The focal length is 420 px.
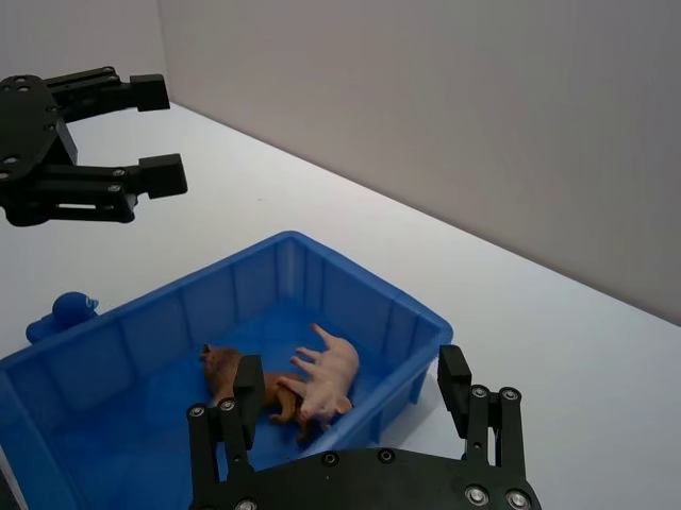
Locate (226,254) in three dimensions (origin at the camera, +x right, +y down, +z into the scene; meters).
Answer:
(-0.127, -0.001, 0.473)

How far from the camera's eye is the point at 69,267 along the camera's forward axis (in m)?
0.432

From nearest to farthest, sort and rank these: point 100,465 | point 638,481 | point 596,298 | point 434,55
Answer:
point 100,465
point 638,481
point 596,298
point 434,55

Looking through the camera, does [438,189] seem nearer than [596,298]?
No

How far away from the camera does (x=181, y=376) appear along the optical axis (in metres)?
0.326

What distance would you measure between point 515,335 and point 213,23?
68.7 centimetres

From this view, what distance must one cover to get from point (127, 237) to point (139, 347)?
22.0 cm

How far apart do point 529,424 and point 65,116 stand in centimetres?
37.5

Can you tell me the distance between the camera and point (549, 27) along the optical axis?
0.406m

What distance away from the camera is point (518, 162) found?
478mm

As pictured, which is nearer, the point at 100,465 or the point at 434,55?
the point at 100,465

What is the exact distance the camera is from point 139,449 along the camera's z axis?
0.278m

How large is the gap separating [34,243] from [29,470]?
34.0 cm

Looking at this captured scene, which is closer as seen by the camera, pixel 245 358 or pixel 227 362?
pixel 245 358

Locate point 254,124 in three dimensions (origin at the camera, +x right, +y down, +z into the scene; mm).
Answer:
(-151, -236, 753)

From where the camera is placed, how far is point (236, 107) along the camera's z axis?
76.7 centimetres

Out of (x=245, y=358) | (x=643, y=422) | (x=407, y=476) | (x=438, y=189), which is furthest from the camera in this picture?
(x=438, y=189)

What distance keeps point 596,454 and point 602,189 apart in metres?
0.263

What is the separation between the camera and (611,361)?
380 millimetres

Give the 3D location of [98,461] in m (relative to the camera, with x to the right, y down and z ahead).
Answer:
(-0.156, 0.134, 0.269)

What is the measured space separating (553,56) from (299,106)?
0.373 metres

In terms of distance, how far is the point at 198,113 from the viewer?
2.818ft

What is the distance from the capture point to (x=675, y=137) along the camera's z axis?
0.375 m
